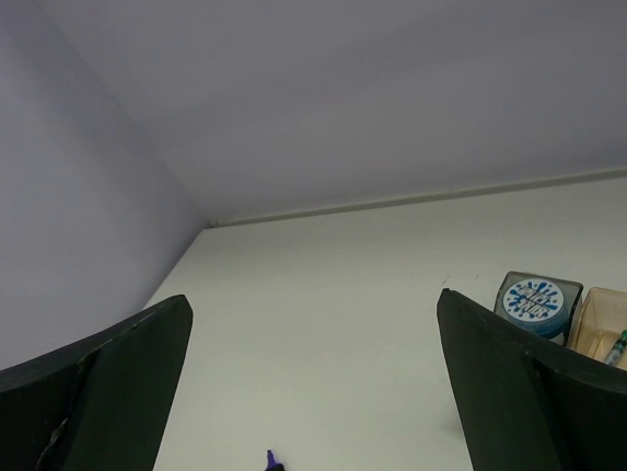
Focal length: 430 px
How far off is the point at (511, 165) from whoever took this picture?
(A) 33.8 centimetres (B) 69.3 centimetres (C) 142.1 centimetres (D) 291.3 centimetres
B
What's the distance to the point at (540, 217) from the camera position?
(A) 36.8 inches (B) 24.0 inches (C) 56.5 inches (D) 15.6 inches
B
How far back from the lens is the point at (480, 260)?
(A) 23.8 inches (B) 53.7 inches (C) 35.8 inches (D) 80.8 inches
A
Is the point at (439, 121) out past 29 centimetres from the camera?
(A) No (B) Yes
B
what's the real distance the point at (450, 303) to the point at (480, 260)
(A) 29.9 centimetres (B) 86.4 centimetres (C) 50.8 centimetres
C
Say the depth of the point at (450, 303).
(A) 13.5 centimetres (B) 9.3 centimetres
A
